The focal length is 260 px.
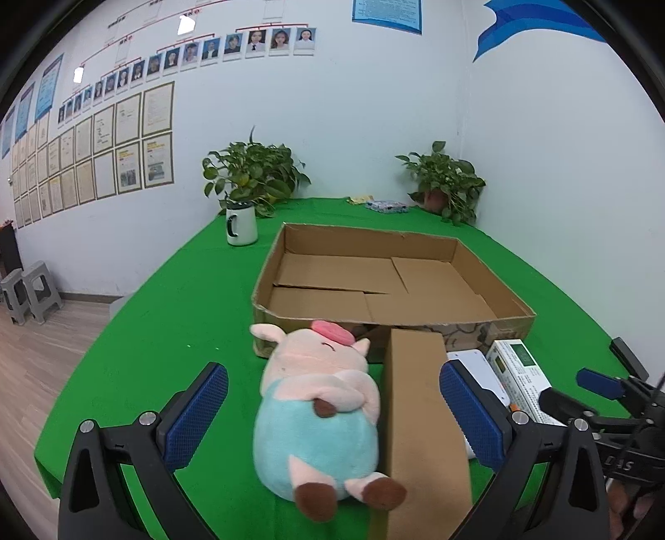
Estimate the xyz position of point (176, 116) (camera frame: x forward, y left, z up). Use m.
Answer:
(1.275, 1.068, 1.135)

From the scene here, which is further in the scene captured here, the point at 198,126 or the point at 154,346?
the point at 198,126

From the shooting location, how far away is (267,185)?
1.239 metres

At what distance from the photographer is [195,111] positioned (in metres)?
1.243

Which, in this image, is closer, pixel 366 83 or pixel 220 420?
pixel 220 420

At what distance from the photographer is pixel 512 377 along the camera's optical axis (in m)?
0.288

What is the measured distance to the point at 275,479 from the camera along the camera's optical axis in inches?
6.02

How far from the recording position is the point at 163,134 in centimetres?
136.3

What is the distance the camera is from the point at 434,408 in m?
0.215

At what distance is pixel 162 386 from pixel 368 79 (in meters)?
1.473

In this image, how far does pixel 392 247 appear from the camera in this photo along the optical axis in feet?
2.177

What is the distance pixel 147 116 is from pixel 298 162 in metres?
1.389

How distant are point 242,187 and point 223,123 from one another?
0.546 metres

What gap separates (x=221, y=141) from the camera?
4.347ft

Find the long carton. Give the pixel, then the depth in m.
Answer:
(420, 415), 0.208 m

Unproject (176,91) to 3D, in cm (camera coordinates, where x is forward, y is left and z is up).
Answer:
(117.4, 106.3, 130.9)

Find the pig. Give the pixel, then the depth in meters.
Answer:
(320,411), 0.186 meters

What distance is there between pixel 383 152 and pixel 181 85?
1.459 m

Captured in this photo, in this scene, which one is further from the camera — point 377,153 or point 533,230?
point 377,153
